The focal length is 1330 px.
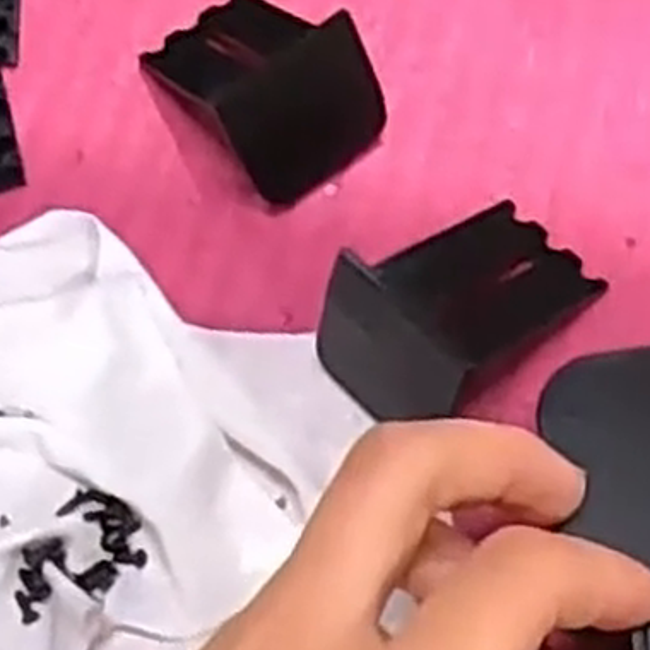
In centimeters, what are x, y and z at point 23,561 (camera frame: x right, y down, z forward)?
(-6.6, 5.2, 28.9)

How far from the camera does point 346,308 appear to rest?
29.2 centimetres

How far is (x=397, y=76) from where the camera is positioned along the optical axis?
0.344 metres

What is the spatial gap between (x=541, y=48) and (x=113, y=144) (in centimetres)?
11.0

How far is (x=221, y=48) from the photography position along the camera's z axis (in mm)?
341

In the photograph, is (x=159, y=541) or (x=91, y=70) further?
(x=91, y=70)

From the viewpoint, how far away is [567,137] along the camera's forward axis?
0.331 meters

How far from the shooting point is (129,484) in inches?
11.36

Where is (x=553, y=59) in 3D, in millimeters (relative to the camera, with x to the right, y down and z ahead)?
(57, -66, 341)

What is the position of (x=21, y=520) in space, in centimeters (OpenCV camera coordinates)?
(-6.8, 4.4, 29.7)

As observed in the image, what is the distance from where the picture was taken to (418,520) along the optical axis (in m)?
0.229

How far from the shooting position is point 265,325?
1.033ft

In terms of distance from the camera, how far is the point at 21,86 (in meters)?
0.352

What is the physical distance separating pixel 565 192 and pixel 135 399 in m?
0.114

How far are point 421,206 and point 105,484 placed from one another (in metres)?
0.102

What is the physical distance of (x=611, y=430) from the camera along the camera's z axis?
10.89 inches

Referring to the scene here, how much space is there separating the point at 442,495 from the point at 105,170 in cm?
14.7

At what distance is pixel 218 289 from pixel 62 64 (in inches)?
3.17

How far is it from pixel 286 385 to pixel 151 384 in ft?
0.104

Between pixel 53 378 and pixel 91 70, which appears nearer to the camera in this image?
pixel 53 378
